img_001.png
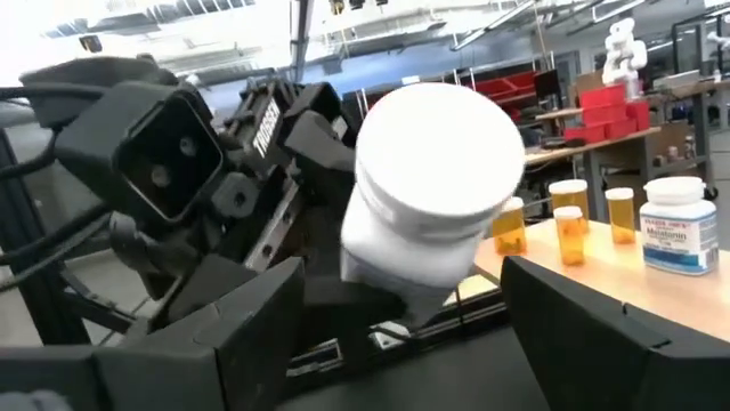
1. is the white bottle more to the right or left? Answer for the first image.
right
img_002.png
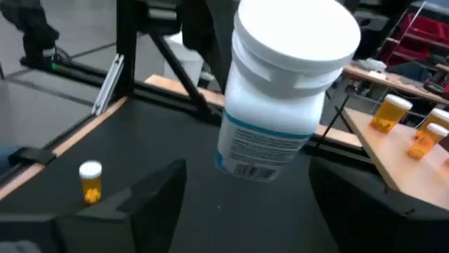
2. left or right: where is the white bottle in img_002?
right
